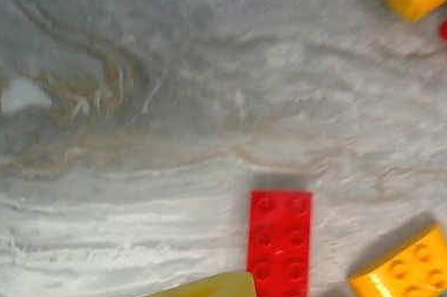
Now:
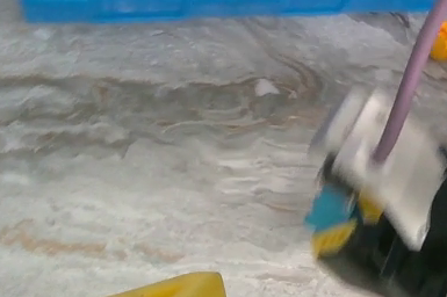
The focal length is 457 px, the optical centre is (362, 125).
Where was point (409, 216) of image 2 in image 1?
out of view
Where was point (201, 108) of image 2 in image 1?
out of view
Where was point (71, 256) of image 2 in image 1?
out of view
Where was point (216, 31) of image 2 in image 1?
out of view
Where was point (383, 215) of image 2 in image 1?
out of view
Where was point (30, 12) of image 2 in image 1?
out of view
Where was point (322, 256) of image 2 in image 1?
out of view
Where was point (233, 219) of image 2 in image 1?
out of view
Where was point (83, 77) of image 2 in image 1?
out of view
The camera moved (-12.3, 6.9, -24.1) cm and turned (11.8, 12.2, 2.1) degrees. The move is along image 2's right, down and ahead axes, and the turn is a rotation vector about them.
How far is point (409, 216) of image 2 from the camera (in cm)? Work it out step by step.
Match in image 1: out of view, so can't triangulate
Depth ≈ 24.0 cm
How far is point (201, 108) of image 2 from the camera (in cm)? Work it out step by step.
Match in image 1: out of view, so can't triangulate
Depth ≈ 38.8 cm
